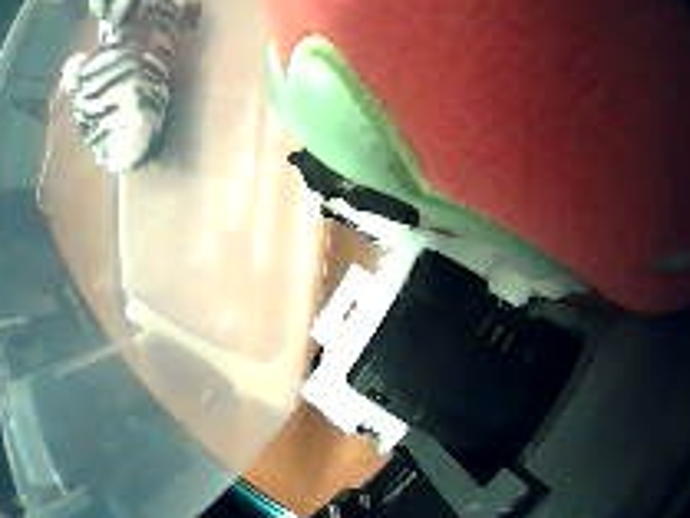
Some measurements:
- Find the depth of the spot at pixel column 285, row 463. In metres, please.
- around 0.164 metres
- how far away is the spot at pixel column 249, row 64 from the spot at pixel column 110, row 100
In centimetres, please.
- around 9.1 centimetres
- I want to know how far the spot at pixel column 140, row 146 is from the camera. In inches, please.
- around 4.4 inches
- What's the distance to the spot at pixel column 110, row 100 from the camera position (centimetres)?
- around 8.9 centimetres
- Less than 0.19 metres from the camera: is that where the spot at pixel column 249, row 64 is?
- yes
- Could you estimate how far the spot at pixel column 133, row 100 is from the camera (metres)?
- around 0.098 metres
